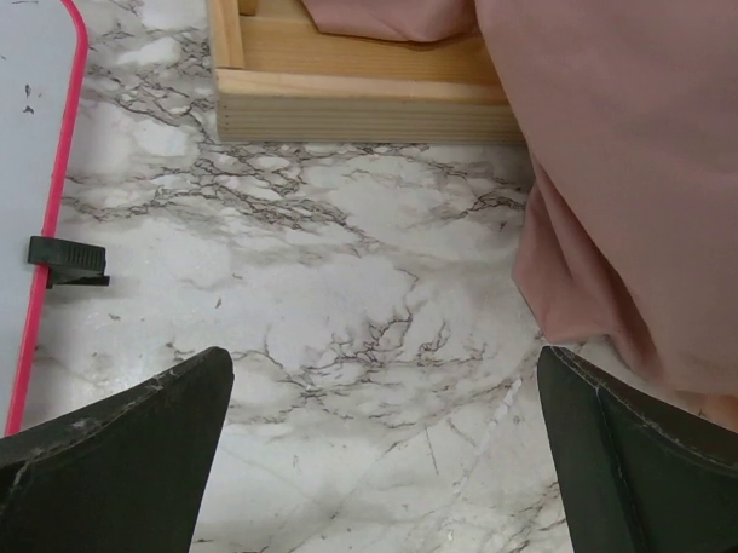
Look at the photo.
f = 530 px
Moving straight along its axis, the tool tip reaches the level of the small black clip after 9.1 centimetres.
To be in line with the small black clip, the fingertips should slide 15.3 centimetres to the left.
